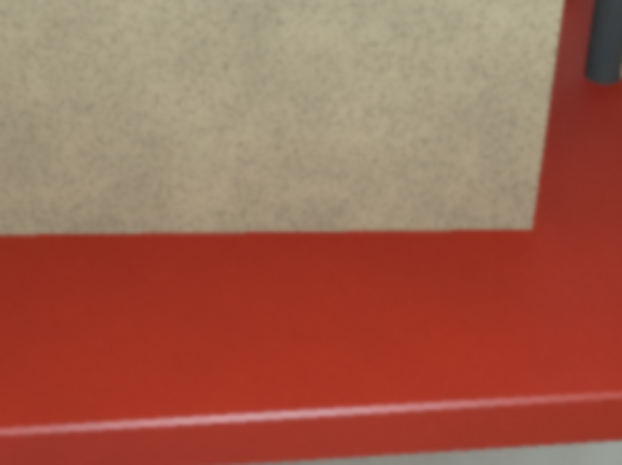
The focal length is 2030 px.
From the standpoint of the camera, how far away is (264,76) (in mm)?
948

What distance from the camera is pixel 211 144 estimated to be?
968mm

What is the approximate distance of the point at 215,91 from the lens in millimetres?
950

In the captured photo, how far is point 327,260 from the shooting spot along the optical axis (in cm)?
98.5

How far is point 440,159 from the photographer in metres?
0.985

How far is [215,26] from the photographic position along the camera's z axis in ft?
3.049

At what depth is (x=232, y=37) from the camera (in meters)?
0.934

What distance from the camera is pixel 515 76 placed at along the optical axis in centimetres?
96.0
